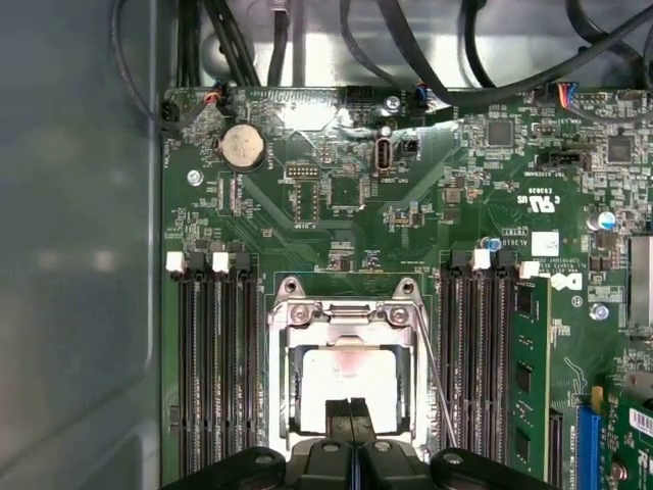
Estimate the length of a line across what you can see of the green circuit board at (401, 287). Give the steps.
Real span ≈ 22.4 cm
Edge pixels: (162, 283), (628, 291)
Apparent span = sqrt((628 - 162)^2 + (291 - 283)^2) = 466 px
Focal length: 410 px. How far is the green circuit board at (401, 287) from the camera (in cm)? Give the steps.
Distance from the camera = focal length * real span / apparent span = 410 * 22.4 / 466 = 19.7 cm
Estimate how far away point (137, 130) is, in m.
0.175
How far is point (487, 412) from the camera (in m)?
0.191
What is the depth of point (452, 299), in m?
0.191
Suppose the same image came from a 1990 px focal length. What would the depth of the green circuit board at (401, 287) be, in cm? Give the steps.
Distance from the camera = focal length * real span / apparent span = 1990 * 22.4 / 466 = 95.7 cm
